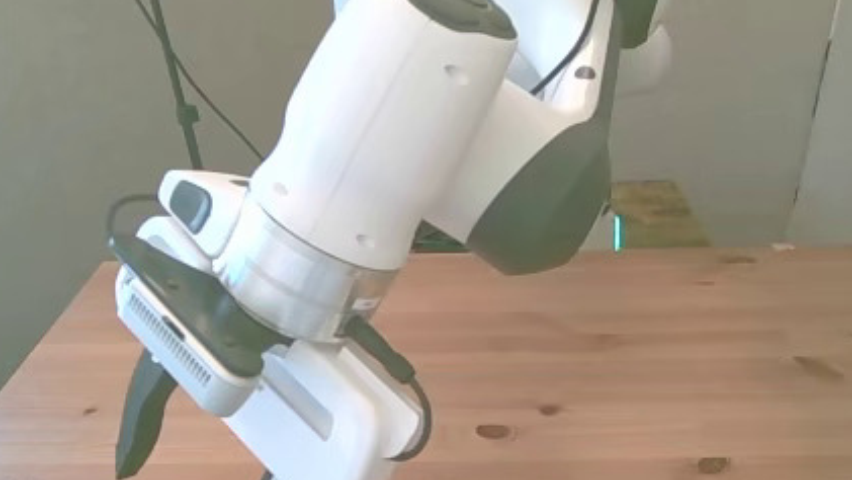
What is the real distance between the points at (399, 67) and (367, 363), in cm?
14.5
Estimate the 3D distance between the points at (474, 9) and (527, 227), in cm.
12.4
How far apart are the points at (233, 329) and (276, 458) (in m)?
0.073
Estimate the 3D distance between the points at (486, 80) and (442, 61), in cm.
2.6
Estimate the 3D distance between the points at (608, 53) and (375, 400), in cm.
29.9
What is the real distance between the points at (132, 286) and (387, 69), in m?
0.220
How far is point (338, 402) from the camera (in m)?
0.388
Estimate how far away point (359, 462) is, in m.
0.387
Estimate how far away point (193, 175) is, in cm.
42.3
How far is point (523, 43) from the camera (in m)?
0.586
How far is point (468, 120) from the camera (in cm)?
36.0
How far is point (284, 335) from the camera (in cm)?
40.4
